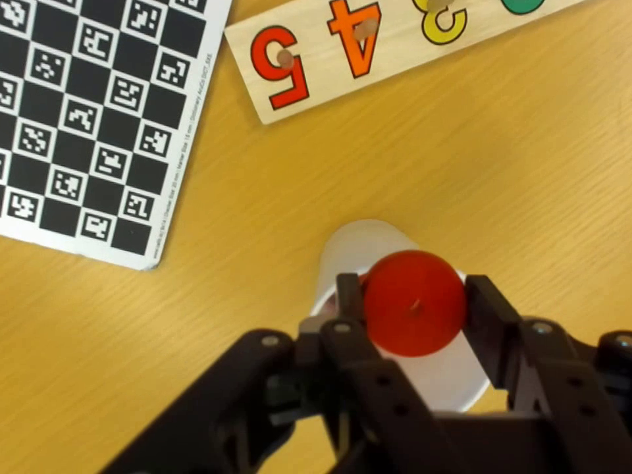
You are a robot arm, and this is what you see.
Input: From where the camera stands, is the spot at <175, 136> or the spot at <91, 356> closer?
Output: the spot at <175, 136>
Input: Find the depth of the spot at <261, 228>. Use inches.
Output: 11.9 inches
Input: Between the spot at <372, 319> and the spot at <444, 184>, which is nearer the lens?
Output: the spot at <372, 319>
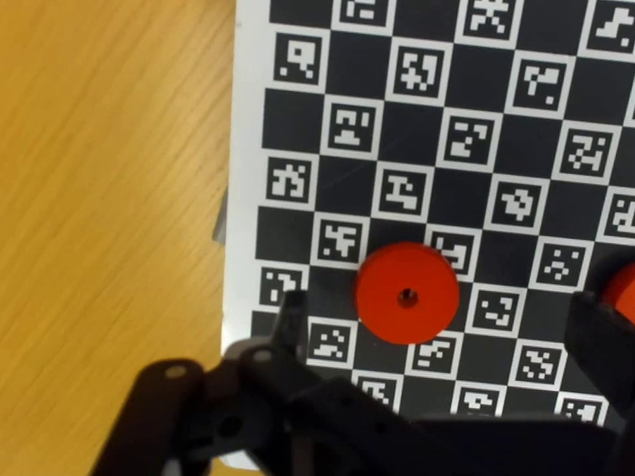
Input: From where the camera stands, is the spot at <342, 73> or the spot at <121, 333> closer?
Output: the spot at <342, 73>
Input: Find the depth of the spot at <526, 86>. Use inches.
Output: 6.1 inches
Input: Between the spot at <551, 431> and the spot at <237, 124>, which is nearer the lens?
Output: the spot at <551, 431>
